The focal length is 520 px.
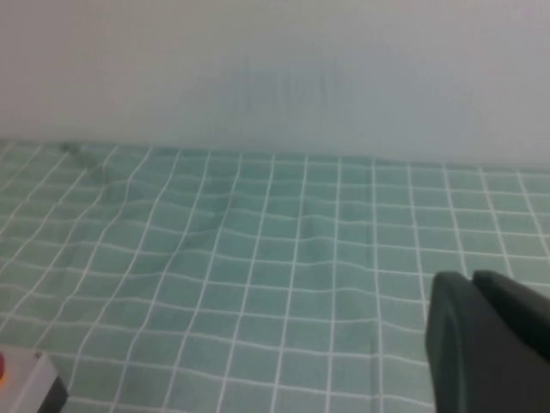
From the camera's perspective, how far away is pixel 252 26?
25.79 inches

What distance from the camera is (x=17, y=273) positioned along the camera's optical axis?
60.7 centimetres

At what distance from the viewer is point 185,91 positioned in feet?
2.43

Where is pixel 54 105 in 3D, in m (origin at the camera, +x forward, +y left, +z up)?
(0.805, 0.328, 0.165)

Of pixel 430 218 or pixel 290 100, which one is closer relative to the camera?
pixel 430 218

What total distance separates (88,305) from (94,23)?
379mm

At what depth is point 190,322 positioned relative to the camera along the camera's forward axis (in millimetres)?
537

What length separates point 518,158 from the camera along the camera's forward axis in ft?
2.35

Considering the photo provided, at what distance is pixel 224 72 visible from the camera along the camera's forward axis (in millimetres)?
708

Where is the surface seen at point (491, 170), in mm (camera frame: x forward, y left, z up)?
(707, -301, 56)

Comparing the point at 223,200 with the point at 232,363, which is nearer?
the point at 232,363

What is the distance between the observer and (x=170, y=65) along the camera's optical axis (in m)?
0.72

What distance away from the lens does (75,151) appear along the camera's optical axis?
80.6 cm

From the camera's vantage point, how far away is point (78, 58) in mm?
740

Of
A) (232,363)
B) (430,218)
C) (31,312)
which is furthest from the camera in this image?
(430,218)

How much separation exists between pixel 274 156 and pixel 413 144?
0.649ft

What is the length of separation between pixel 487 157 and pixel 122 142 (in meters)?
0.54

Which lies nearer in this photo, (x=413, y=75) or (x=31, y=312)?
(x=31, y=312)

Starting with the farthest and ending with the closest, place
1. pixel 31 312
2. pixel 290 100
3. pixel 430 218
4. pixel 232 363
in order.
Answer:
pixel 290 100
pixel 430 218
pixel 31 312
pixel 232 363

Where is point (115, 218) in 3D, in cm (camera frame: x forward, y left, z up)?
(67.4, 19.7, -0.9)

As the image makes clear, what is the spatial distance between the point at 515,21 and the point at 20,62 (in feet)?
2.18

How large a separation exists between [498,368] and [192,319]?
0.49 m

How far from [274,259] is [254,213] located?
0.09 m
